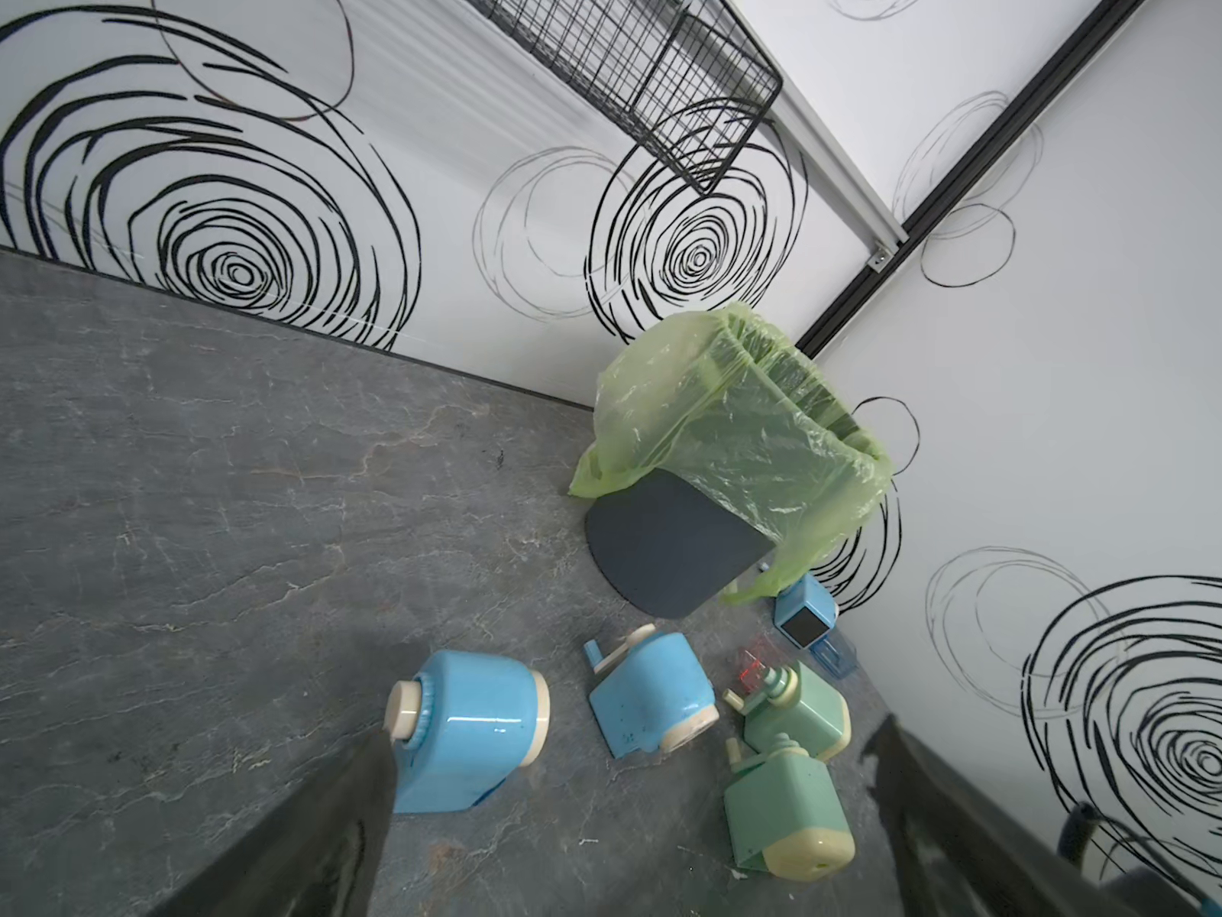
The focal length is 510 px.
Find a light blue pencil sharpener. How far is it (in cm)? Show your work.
Location: (651, 698)
Edges: (592, 706), (705, 675)
Size in pixels = sqrt((705 - 592)^2 + (706 - 675)^2) = 117 px
Actual size: about 9.2 cm
Distance = focal length * actual size / size in pixels = 510 * 9.2 / 117 = 40.1 cm
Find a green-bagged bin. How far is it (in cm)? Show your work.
Location: (718, 406)
Edges: (619, 356), (821, 558)
Size in pixels = sqrt((821 - 619)^2 + (558 - 356)^2) = 286 px
Actual size: about 24.5 cm
Distance = focal length * actual size / size in pixels = 510 * 24.5 / 286 = 43.7 cm
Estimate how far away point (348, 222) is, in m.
0.477
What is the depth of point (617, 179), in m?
0.561
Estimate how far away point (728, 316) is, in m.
0.492
